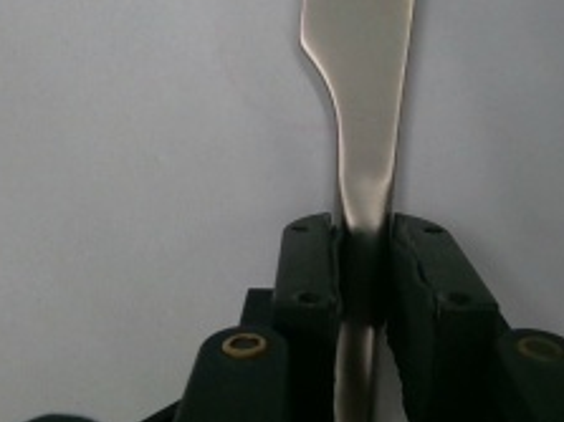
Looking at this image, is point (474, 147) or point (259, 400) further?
point (474, 147)

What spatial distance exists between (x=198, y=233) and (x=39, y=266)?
3.4cm

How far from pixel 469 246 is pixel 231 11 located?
0.065 metres

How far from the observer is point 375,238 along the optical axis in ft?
0.295

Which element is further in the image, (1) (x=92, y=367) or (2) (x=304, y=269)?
(1) (x=92, y=367)

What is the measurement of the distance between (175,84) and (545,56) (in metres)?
0.071

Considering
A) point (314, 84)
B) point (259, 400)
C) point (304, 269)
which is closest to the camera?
point (259, 400)

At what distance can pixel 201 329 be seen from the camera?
0.371 ft

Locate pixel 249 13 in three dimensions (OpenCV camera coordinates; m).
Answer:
(-0.006, -0.038, 0.106)

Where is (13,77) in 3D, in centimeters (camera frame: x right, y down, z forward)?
(-5.3, -2.7, 11.1)

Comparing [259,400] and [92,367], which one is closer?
[259,400]

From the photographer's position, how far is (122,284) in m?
0.113

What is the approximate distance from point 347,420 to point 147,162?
0.202 ft

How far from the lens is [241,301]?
0.112 m

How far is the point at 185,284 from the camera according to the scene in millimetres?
112

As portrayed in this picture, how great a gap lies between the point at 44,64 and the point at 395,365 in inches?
3.46

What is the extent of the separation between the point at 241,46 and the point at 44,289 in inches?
2.50

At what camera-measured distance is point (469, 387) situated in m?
0.070

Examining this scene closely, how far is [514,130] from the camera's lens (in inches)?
4.11

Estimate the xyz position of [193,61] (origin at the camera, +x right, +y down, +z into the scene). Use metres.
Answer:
(-0.017, -0.029, 0.108)

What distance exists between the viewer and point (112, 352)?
0.115 m

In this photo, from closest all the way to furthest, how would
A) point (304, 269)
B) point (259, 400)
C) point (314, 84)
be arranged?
point (259, 400), point (304, 269), point (314, 84)

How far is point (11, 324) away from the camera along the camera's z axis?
11.6 cm
